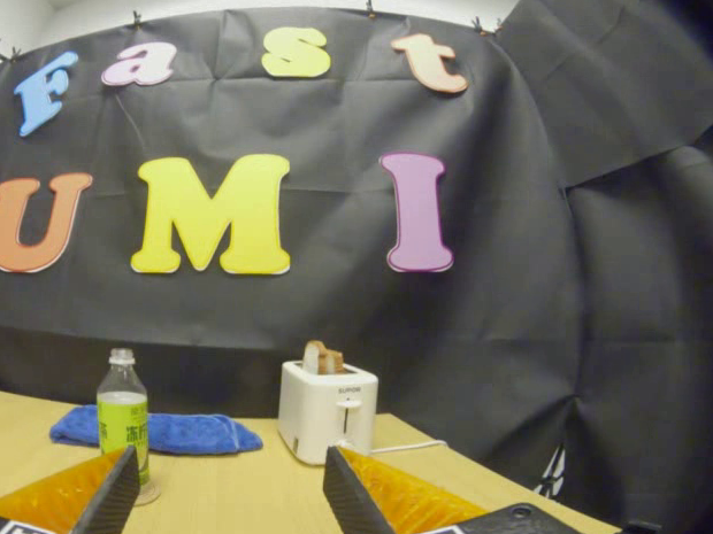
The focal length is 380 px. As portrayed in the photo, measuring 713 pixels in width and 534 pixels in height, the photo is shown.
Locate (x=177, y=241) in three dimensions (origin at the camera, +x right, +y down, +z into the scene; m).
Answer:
(-0.379, -0.071, 0.754)

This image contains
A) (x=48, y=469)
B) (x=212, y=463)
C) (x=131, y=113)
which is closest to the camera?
(x=48, y=469)

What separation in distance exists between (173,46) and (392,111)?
643 millimetres

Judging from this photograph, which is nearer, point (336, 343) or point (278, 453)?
point (278, 453)

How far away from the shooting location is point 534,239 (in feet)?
2.828

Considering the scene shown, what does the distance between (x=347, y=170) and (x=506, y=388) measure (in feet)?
2.213

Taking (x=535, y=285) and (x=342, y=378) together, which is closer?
(x=342, y=378)

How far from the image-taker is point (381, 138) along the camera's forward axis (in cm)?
86.9

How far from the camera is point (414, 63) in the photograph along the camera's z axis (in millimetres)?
909

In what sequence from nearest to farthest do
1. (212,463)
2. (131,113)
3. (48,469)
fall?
(48,469) < (212,463) < (131,113)

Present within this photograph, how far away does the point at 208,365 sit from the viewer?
2.369ft

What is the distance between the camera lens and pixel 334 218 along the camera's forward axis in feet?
2.706

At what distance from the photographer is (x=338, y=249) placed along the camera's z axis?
813 millimetres

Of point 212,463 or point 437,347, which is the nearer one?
point 212,463

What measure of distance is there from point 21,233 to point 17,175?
20.7 cm

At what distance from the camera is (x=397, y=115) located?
882mm

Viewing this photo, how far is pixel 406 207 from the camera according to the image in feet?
2.770

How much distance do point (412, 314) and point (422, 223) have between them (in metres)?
0.225

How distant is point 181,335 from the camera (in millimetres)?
716

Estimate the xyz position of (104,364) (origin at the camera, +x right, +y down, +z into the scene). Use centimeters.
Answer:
(-53.6, 23.4, 65.8)

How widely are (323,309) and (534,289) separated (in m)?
0.514

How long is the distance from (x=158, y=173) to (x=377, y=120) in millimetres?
541

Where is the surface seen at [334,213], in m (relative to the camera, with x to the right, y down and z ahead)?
(-0.044, -0.135, 0.827)
